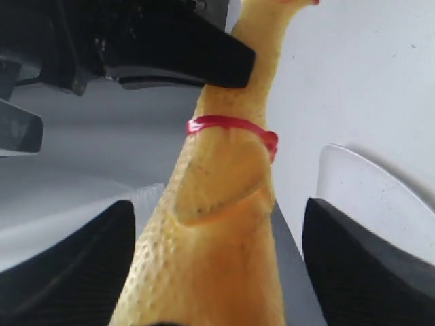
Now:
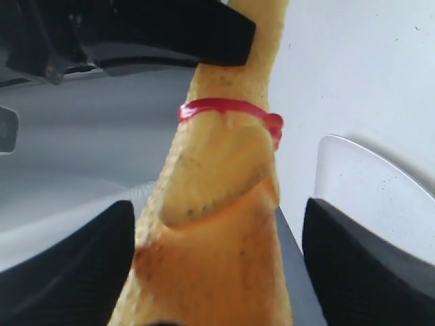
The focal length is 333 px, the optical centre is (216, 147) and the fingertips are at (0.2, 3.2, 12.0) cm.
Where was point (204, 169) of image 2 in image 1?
[210, 176]
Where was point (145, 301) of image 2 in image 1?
[161, 284]
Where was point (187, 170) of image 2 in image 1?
[196, 176]
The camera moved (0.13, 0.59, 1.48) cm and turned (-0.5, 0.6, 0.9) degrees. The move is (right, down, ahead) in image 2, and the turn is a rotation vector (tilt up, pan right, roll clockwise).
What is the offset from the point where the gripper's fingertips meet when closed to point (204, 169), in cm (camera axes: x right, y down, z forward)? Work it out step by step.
Same point in image 1: (210, 176)
Lens distortion: small
Without the rotation = (210, 176) rotated by (0.5, -0.6, -0.9) degrees = (207, 173)
Parallax in y = 173 − 169 = 4 px, too small to triangulate
Depth by eye ≈ 11.3 cm
Right of the camera = (x − centre x) × depth / focal length = (204 − 216) × 11.3 / 333 = -0.4 cm
Down from the camera = (y − centre y) × depth / focal length = (169 − 147) × 11.3 / 333 = 0.7 cm
Offset = (right, down, depth) − fingertips = (-0.4, 0.7, 11.3) − (0.2, 3.2, 12.0) = (-0.6, -2.5, -0.7) cm
Between the fingers? no
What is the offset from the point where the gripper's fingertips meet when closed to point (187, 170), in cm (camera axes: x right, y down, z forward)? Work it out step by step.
Same point in image 1: (196, 176)
Lens distortion: small
Without the rotation = (196, 176) rotated by (0.5, -0.6, -0.9) degrees = (193, 173)
Parallax in x = 193 − 187 = 6 px, too small to triangulate
Depth by eye ≈ 11.3 cm
Right of the camera = (x − centre x) × depth / focal length = (187 − 216) × 11.3 / 333 = -1.0 cm
Down from the camera = (y − centre y) × depth / focal length = (170 − 147) × 11.3 / 333 = 0.8 cm
Offset = (right, down, depth) − fingertips = (-1.0, 0.8, 11.3) − (0.2, 3.2, 12.0) = (-1.2, -2.4, -0.7) cm
Between the fingers? no
